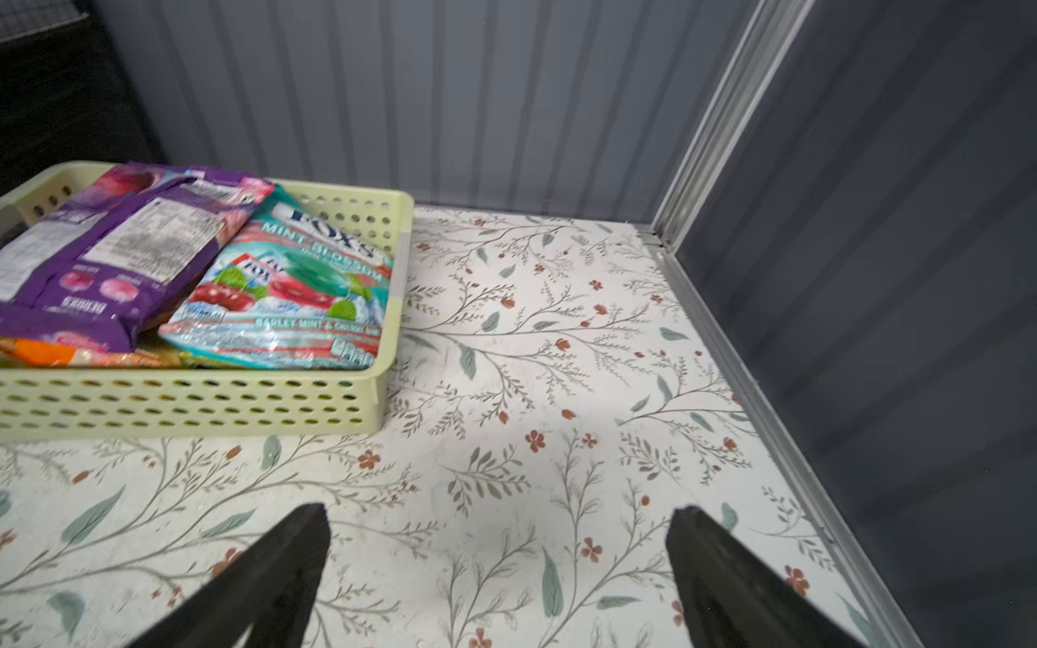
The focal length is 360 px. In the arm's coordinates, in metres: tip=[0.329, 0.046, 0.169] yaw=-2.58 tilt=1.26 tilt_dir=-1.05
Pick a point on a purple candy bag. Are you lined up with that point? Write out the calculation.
Purple candy bag: pixel (99, 271)
Going straight down, the gripper lands at: (461, 632)
Error right in the image ≈ -0.243 m
Error up in the image ≈ 0.141 m
Image right, in the arm's axes = (cos(yaw), sin(yaw)) = (cos(-2.58), sin(-2.58)) = (-0.846, -0.533)
Image up, in the arm's axes = (-sin(yaw), cos(yaw)) = (0.533, -0.846)
Move = error right × image right + error up × image up = -0.243 × (-0.846, -0.533) + 0.141 × (0.533, -0.846) = (0.281, 0.010) m
New position = tip + move = (0.329, 0.046) + (0.281, 0.010) = (0.610, 0.056) m
Distance to move = √(0.281² + 0.010²) = 0.281 m
Lined up (within 0.02 m)? 0.281 ≥ 0.02, so no
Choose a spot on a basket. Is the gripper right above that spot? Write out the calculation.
Basket: pixel (81, 414)
Going straight down, the gripper lands at: (461, 632)
Error right in the image ≈ -0.249 m
Error up in the image ≈ 0.086 m
Image right, in the arm's axes = (cos(yaw), sin(yaw)) = (cos(-2.58), sin(-2.58)) = (-0.846, -0.533)
Image up, in the arm's axes = (-sin(yaw), cos(yaw)) = (0.533, -0.846)
Move = error right × image right + error up × image up = -0.249 × (-0.846, -0.533) + 0.086 × (0.533, -0.846) = (0.256, 0.060) m
New position = tip + move = (0.329, 0.046) + (0.256, 0.060) = (0.585, 0.106) m
Distance to move = √(0.256² + 0.060²) = 0.263 m
Lined up (within 0.02 m)? 0.263 ≥ 0.02, so no
